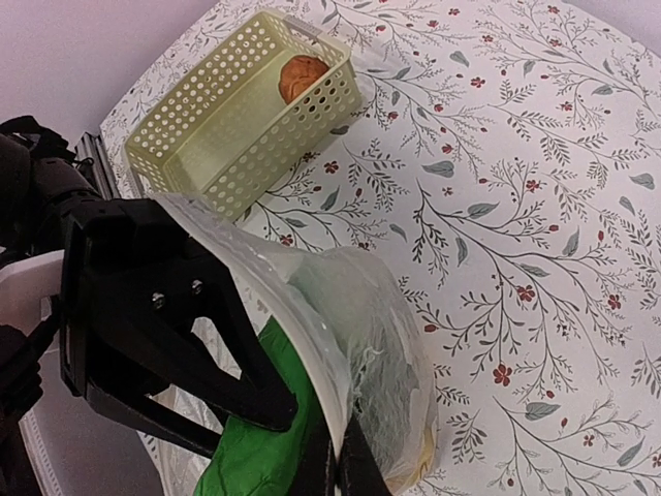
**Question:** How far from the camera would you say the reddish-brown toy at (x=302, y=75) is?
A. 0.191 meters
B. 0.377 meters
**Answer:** B.

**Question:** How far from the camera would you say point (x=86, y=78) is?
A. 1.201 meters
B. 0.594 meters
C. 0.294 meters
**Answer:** B.

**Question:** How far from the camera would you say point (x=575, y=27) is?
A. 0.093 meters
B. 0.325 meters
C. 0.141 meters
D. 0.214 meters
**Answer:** B.

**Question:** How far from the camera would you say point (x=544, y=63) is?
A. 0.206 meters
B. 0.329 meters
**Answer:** B.

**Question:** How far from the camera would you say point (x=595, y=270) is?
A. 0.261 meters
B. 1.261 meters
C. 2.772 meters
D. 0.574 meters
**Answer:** A.

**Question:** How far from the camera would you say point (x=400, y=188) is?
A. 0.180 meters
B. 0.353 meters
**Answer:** B.

